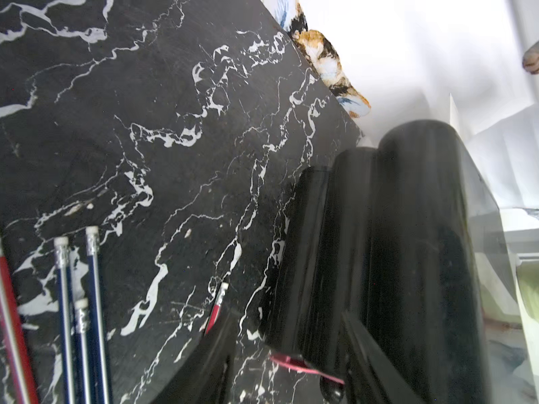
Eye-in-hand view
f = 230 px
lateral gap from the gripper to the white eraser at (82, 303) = left by 14.1 centimetres
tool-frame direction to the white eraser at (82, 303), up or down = down
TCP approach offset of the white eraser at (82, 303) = 4.4 centimetres
